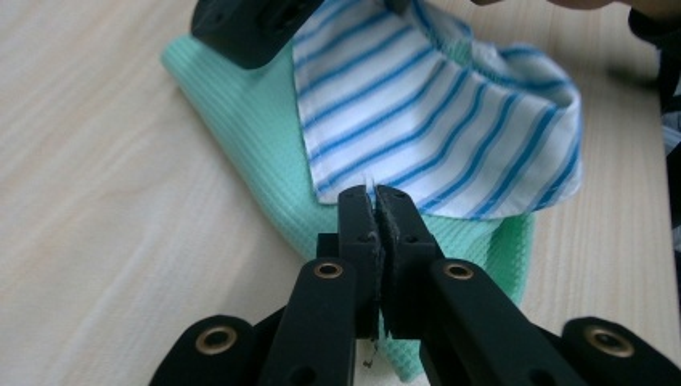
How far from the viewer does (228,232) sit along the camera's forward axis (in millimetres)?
141

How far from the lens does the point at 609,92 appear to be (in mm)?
218

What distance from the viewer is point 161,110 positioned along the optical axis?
0.16 meters

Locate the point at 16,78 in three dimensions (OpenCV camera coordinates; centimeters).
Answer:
(-14.5, -5.2, 15.5)

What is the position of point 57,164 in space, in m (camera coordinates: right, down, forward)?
(-0.116, -0.012, 0.141)

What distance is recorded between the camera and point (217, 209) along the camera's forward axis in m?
0.14

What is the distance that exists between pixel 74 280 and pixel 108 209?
28 mm

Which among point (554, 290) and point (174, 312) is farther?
point (554, 290)

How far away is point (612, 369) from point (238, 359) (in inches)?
2.15

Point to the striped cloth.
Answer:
(437,103)

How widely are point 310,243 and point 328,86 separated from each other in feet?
0.28

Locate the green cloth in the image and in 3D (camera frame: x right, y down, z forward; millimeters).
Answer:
(249, 137), at (-38, -23, 144)

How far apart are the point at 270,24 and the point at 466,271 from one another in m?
0.09

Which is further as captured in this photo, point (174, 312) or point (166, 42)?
point (166, 42)

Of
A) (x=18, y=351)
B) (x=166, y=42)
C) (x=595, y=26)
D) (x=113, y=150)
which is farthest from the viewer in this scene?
(x=595, y=26)

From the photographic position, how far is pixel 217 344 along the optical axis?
0.06 metres

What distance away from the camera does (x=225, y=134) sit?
0.15m

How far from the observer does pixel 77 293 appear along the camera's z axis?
0.404ft

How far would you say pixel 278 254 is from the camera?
141 mm

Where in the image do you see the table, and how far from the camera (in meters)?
(97,200), 0.138 meters
